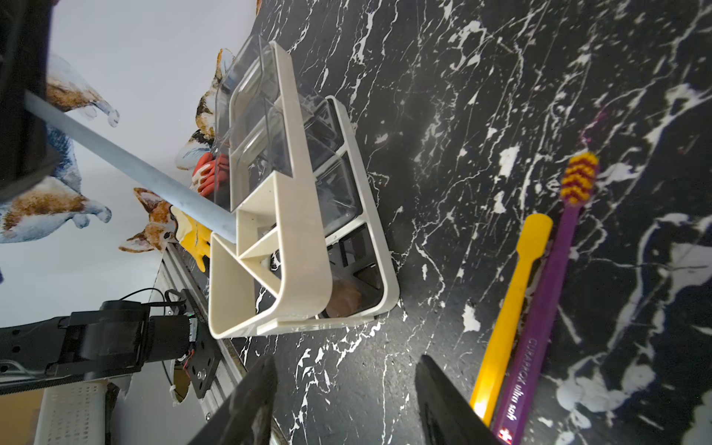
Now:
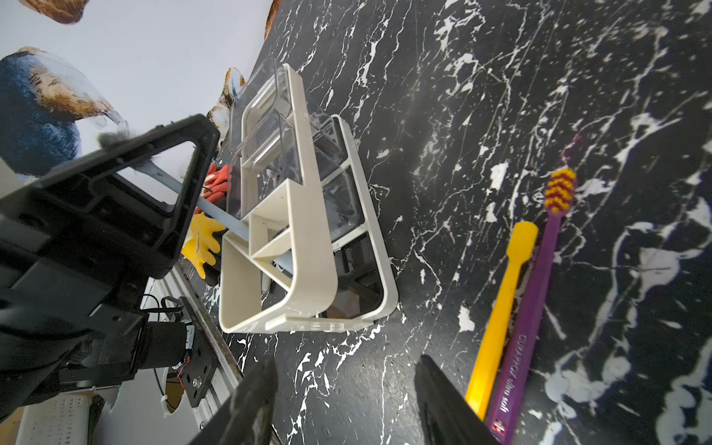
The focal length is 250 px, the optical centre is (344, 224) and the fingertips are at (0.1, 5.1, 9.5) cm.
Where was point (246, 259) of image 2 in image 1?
[234, 259]
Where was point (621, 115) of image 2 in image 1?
[654, 87]
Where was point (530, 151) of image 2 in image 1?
[545, 132]
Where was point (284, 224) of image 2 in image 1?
[273, 221]
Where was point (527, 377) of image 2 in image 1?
[536, 383]
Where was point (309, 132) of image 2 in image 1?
[299, 117]
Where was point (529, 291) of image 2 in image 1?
[541, 289]
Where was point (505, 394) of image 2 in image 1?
[513, 401]
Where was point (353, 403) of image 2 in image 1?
[353, 401]
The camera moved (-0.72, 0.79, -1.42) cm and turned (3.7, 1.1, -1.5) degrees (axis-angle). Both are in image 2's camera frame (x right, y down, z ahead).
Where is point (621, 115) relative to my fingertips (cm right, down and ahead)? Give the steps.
Same point in image 1: (654, 87)
Lens distortion: small
With the camera's turn undone = (654, 87) rotated by (-3.7, -1.1, 1.5) degrees = (636, 118)
Parallax in x = 636 - 621 = 15 px
Pixels from centre = 636 - 344 = 292 px
Depth = (focal length * move right - pixels from centre * move ahead) / parallax = (250 * (-0.72) - 292 * (-1.42)) / 15 = (-180 - (-414.64)) / 15 = 234.64 / 15 = 15.6 cm
Right of the camera ~ 17.4 cm
Down from the camera ~ -6.4 cm
Offset = (right, down, depth) - fingertips = (17.4, -6.4, 15.6) - (0.1, 5.1, 9.5) = (17.3, -11.5, 6.1) cm
Between the fingers? no
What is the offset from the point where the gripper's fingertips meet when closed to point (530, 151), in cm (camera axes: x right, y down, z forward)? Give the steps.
Same point in image 1: (545, 132)
Lens distortion: small
With the camera's turn undone = (545, 132) rotated by (-3.7, -1.1, 1.5) degrees = (535, 156)
Parallax in x = 535 - 530 = 5 px, too small to triangulate
Depth by eye ~ 17.7 cm
Right of the camera ~ 13.2 cm
Down from the camera ~ -4.9 cm
Offset = (right, down, depth) - fingertips = (13.2, -4.9, 17.7) - (0.1, 5.1, 9.5) = (13.1, -10.0, 8.2) cm
Between the fingers? no
